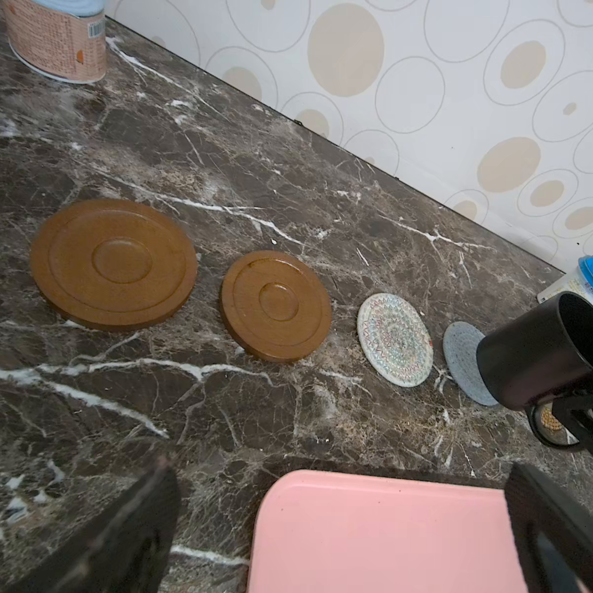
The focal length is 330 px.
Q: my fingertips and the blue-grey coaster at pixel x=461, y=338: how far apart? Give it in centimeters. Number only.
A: 37.7
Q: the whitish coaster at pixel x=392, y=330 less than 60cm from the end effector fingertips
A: yes
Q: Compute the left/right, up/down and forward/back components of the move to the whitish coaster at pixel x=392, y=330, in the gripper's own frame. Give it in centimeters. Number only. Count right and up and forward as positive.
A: (5.6, -11.5, 26.0)
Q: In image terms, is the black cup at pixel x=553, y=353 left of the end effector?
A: no
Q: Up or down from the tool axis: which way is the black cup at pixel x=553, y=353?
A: down
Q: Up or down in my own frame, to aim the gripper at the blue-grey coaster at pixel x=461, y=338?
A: down
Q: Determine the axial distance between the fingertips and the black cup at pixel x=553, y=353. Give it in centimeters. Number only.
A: 16.7
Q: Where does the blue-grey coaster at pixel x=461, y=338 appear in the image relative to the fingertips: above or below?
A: above
